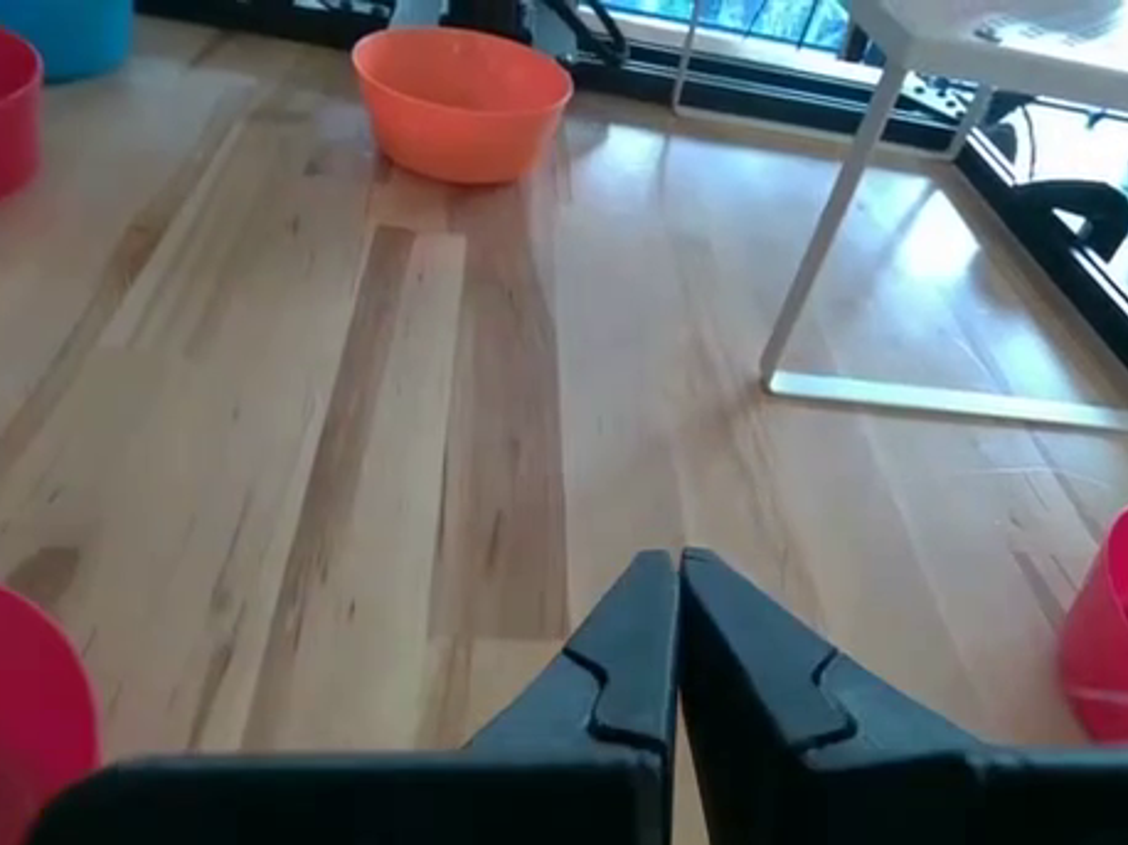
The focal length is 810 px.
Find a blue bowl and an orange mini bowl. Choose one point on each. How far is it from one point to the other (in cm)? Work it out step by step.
Blue bowl: at (89, 40), depth ≈ 42.7 cm
Orange mini bowl: at (439, 109), depth ≈ 39.5 cm
Gap across the image ≈ 20.2 cm
Depth gap = 42.7 - 39.5 = 3.2 cm
Straight-line distance = sqrt(gap across the image^2 + depth gap^2) = sqrt(20.2^2 + 3.2^2) = 20.5 cm
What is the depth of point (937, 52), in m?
0.254
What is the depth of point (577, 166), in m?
0.481
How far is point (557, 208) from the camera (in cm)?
44.1
